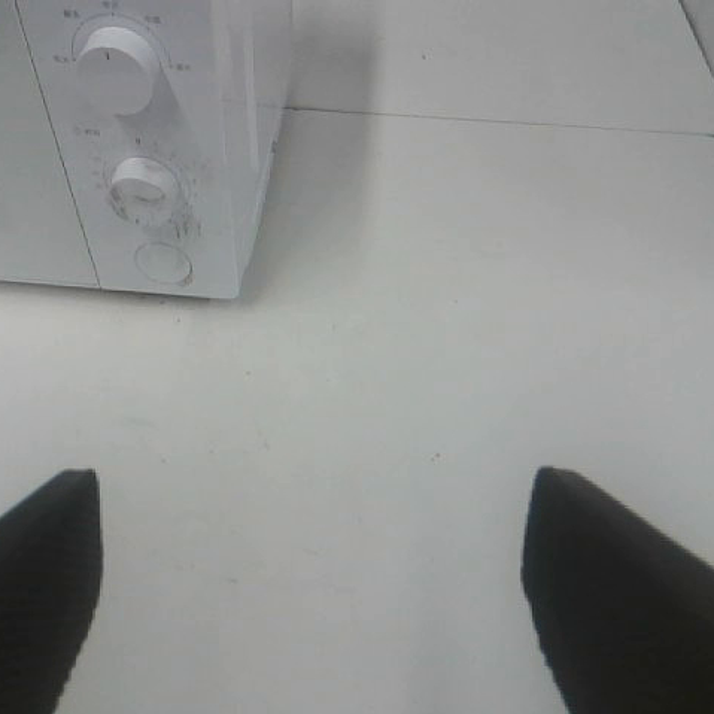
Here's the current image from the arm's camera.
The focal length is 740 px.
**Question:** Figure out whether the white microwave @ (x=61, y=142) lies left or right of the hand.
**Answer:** left

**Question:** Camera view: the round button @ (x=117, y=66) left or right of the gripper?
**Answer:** left

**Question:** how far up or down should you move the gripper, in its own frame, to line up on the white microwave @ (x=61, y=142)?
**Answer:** 22mm up

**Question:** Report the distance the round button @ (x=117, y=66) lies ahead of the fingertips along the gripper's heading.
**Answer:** 267mm

